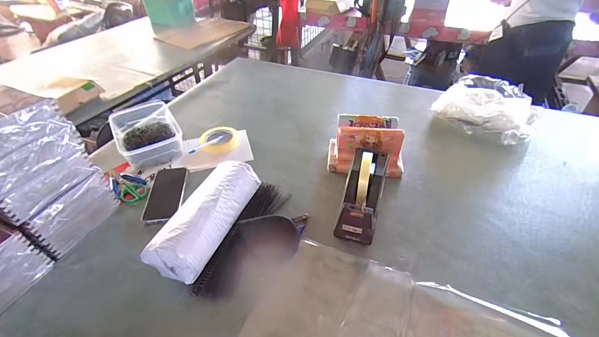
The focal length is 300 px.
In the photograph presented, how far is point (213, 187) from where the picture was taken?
609 millimetres

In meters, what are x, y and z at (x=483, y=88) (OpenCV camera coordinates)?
(0.633, -0.277, 1.040)

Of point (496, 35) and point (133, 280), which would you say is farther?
point (496, 35)

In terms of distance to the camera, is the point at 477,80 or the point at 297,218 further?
the point at 477,80

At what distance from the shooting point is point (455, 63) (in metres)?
2.362

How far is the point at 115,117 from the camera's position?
2.967 feet

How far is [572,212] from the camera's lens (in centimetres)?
66.9

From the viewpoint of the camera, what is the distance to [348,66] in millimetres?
1784

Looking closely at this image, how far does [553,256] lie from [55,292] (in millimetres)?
959

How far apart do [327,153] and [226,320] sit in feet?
1.566

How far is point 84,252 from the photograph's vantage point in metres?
0.633

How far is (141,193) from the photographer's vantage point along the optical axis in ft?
2.448

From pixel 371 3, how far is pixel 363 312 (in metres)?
1.903

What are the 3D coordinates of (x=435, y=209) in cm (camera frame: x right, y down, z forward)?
(30.3, 9.2, 67.6)

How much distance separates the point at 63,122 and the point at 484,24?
228.3 centimetres

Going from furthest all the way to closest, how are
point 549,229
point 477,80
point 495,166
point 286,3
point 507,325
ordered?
point 286,3, point 477,80, point 495,166, point 549,229, point 507,325

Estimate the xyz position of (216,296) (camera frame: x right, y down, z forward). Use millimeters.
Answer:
(-146, 226, 531)

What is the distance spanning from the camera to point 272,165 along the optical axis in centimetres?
79.4

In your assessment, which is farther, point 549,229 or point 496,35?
point 496,35

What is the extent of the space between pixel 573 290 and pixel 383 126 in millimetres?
477

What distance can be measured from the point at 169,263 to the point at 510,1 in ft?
6.681

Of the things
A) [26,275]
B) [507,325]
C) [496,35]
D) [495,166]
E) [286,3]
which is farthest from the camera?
[286,3]

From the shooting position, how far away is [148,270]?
0.587 metres
